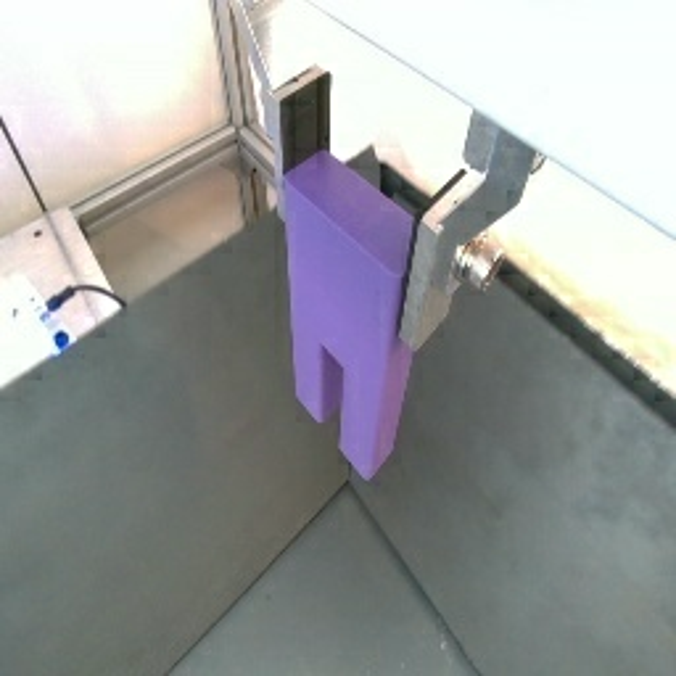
the spot at pixel (231, 241) depth (from camera) - 342 millimeters
camera-nearest of the spot at pixel (80, 640) and the spot at pixel (310, 194) - the spot at pixel (310, 194)
depth of the spot at pixel (447, 275) - 119 millimeters
the spot at pixel (165, 283) distance to camera - 319 millimeters
sensor-to-spot at pixel (518, 619) distance - 315 millimeters
estimated depth of the spot at pixel (423, 613) - 358 millimeters
